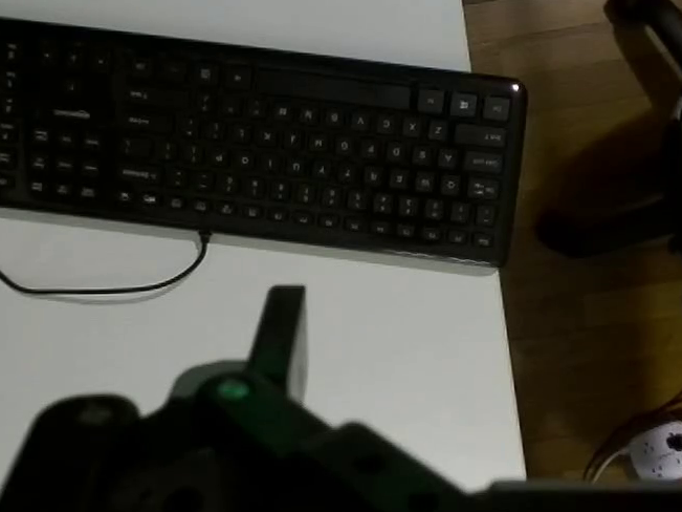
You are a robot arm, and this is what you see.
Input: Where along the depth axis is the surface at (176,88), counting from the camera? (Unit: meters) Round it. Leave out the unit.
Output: 0.55
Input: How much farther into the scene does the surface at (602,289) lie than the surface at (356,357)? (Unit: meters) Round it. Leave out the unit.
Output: 0.66
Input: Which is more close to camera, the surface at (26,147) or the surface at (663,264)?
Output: surface at (26,147)
